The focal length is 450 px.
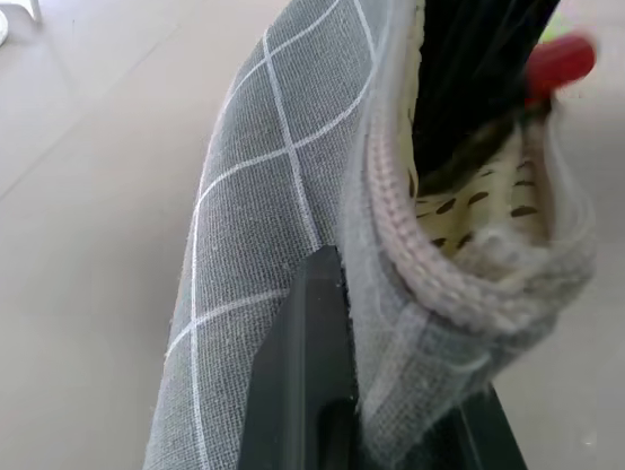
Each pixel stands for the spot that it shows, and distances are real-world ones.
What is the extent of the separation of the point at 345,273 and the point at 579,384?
0.094m

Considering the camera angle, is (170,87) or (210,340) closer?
(210,340)

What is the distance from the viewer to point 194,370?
0.093 m

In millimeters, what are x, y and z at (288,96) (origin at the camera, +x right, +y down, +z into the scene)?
(-7, -39, 126)

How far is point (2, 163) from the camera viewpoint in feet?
0.826

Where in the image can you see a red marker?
(560, 61)

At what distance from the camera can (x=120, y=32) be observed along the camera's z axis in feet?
1.188

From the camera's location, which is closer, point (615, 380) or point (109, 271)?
point (615, 380)

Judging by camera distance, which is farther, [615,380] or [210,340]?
[615,380]

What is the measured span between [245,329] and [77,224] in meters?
0.149

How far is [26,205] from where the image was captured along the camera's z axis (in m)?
0.221

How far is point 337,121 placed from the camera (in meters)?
0.115

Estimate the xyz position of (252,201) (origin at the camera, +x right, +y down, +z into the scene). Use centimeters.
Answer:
(-1.5, -0.8, 11.3)

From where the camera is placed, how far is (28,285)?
18.3 centimetres

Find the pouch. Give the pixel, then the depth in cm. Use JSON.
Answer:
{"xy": [273, 202], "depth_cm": 11.1}

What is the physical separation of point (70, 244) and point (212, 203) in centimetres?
11.3

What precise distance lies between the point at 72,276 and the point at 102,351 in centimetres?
4.4

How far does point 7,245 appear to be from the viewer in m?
0.202

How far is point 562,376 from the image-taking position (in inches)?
5.07
